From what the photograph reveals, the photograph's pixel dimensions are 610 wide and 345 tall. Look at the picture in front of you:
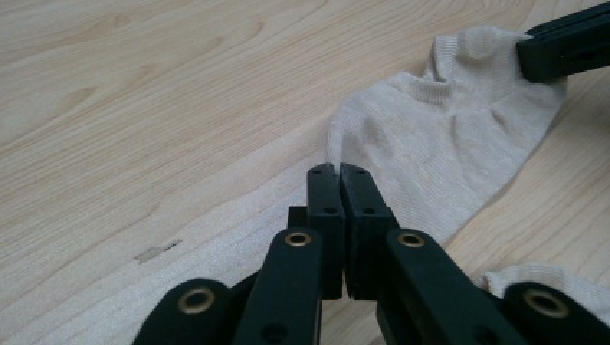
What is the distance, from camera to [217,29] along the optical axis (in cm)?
21.8

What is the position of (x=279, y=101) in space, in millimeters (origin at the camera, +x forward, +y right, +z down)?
(182, -15, -42)

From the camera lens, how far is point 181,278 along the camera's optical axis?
0.414 feet

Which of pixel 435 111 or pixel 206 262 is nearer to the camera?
pixel 206 262

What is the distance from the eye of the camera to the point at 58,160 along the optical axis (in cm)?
15.4

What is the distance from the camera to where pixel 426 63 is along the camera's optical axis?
0.19m

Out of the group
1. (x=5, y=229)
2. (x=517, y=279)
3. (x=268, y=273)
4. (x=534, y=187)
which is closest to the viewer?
(x=268, y=273)

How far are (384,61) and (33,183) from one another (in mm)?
206

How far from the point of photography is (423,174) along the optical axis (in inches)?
5.90

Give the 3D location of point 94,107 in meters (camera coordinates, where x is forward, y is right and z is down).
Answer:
(0.174, -0.119, -0.037)

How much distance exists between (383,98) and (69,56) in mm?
197

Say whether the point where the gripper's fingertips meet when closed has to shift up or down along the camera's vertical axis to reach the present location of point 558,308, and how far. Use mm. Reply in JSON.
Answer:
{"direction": "down", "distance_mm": 17}

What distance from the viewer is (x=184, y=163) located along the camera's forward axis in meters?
0.16

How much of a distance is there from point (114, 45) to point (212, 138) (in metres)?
0.11

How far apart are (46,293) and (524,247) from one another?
7.87 inches

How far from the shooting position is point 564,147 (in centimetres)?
17.1

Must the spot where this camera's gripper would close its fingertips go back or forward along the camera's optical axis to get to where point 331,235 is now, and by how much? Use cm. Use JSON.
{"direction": "back", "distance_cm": 3.5}

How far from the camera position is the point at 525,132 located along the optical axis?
6.66 inches

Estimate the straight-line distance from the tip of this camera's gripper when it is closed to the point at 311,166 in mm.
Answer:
46

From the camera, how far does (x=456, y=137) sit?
0.545ft

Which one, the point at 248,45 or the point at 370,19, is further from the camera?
the point at 370,19

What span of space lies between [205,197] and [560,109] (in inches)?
8.30

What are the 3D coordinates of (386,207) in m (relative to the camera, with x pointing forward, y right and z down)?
(0.081, 0.021, 0.009)

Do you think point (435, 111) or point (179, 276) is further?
point (435, 111)

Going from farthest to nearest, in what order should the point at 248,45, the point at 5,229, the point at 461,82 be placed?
the point at 248,45 > the point at 461,82 > the point at 5,229

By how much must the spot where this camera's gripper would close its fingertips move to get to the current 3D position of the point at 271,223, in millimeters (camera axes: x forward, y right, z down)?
(27, -25, 15)

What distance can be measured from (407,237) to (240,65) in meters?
0.16
